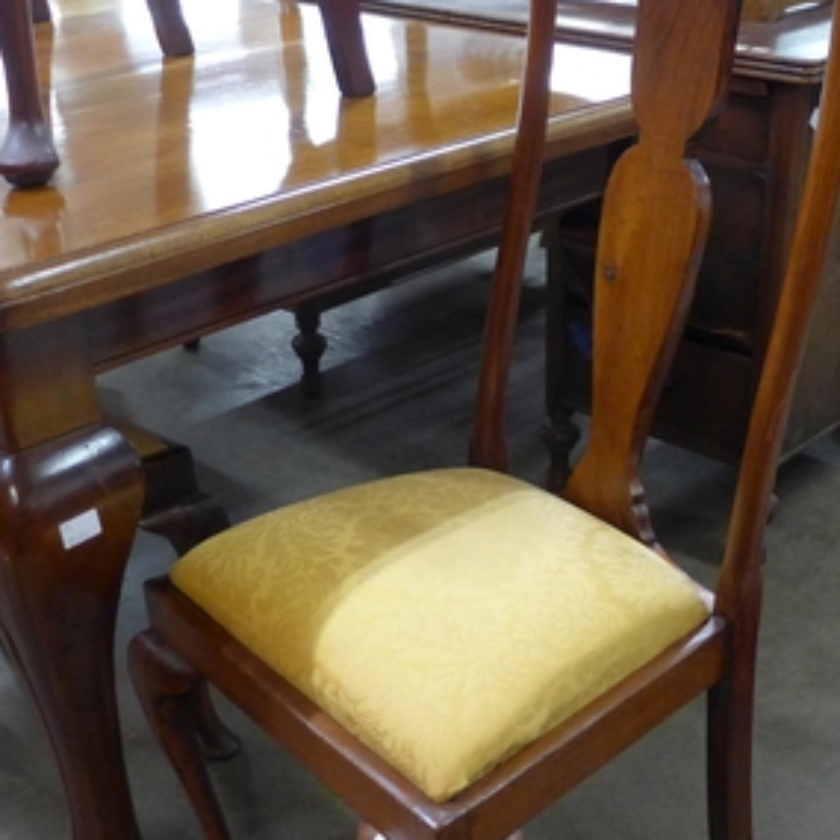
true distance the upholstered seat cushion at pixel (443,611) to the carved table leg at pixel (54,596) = 0.4 m
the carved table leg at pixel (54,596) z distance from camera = 1.9 m
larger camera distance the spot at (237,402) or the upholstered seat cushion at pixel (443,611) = the spot at (237,402)
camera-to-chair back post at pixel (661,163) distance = 2.0 m
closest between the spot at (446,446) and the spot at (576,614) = the spot at (576,614)
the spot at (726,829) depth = 2.2 m
